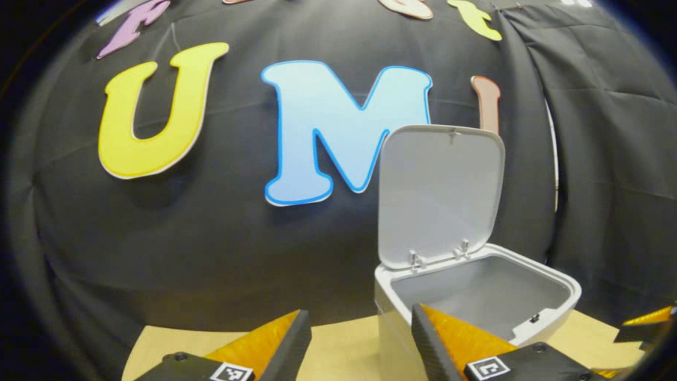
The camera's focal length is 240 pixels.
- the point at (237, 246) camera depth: 41 centimeters.
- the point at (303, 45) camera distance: 40 centimeters.
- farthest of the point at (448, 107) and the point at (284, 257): The point at (448, 107).
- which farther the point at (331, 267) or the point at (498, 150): The point at (331, 267).
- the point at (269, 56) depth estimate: 38 centimeters.
